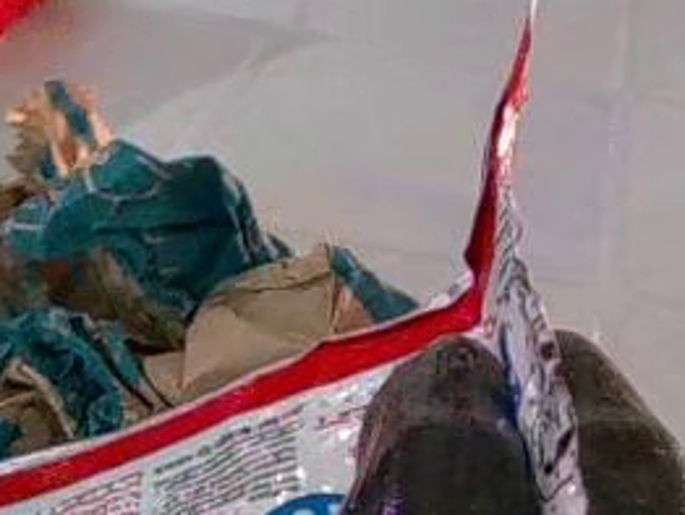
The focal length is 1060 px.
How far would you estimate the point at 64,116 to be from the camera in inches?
6.97

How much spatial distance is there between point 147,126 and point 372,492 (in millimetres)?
236

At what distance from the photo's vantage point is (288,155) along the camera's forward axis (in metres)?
0.29

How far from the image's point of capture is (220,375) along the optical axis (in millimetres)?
148

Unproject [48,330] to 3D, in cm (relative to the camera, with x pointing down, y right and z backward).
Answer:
(1.1, -4.3, -15.8)

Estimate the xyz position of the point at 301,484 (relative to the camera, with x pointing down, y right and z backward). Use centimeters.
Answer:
(2.6, -0.5, -12.3)

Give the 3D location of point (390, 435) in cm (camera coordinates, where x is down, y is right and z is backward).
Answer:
(1.3, 0.3, -7.5)

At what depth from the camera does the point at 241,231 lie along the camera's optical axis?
16.8cm

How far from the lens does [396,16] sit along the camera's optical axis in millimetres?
377

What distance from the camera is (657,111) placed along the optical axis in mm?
354

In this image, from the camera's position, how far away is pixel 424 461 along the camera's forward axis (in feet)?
0.22

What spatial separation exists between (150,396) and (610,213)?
178 mm

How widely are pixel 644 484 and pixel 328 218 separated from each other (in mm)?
208

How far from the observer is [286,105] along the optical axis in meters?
0.32

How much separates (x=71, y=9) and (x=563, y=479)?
0.30 m

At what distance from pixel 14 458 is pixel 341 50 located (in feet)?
0.73

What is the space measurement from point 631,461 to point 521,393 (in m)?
0.01

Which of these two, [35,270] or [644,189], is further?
[644,189]

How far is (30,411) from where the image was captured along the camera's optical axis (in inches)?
6.17
